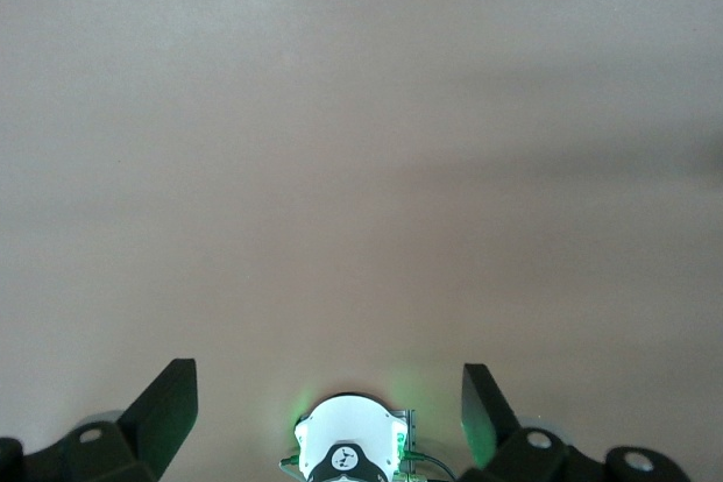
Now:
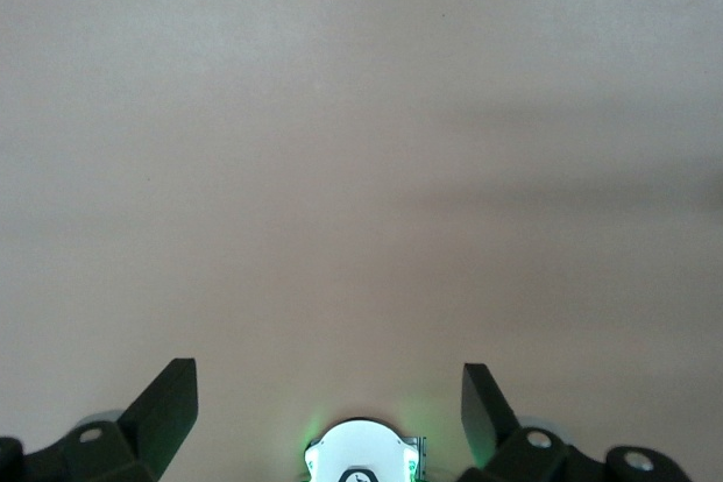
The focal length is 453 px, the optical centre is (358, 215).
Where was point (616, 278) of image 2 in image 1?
[602, 247]
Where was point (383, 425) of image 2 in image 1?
[371, 399]
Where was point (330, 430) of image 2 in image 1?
[318, 405]
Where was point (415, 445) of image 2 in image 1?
[403, 417]
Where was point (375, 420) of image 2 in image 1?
[363, 395]
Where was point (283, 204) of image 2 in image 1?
[259, 182]
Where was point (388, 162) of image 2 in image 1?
[364, 135]
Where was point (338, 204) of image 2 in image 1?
[315, 180]
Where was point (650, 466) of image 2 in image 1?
on the gripper
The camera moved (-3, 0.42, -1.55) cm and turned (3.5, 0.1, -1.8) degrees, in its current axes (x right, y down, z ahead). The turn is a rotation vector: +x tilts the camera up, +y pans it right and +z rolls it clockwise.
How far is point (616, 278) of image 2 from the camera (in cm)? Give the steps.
Same point in image 1: (602, 247)
Lens distortion: small
Without the rotation = (602, 247) rotated by (-3.5, -0.1, 1.8) degrees = (601, 283)
Parallax in x = 601 - 616 = -15 px
Pixels from centre = 601 - 358 = 243 px
Depth = (focal length * move right - pixels from centre * move ahead) / parallax = (453 * (-3) - 243 * (-1.55)) / (-15) = (-1359 - (-376.65)) / (-15) = -982.35 / (-15) = 65.5 cm
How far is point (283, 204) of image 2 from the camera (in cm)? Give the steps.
Same point in image 1: (259, 182)
Lens distortion: small
Without the rotation = (259, 182) rotated by (-3.5, -0.1, 1.8) degrees = (259, 207)
Parallax in x = 259 - 283 = -24 px
Pixels from centre = 259 - 358 = -99 px
Depth = (focal length * move right - pixels from centre * move ahead) / parallax = (453 * (-3) - (-99) * (-1.55)) / (-24) = (-1359 - 153.45) / (-24) = -1512.45 / (-24) = 63.0 cm
